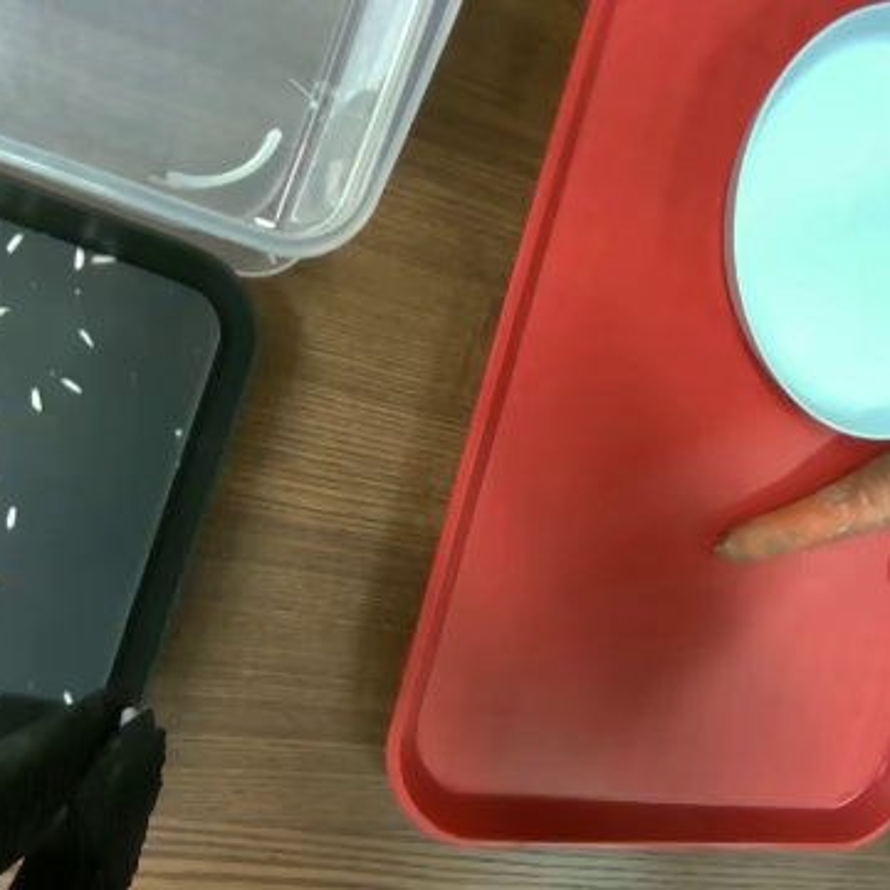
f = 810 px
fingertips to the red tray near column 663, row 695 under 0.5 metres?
yep

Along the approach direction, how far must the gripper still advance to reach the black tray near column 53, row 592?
~0.139 metres

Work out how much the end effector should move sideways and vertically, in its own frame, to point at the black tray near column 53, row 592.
0.157 metres left, then 0.083 metres down

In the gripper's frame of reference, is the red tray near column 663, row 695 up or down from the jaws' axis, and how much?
0.187 metres down

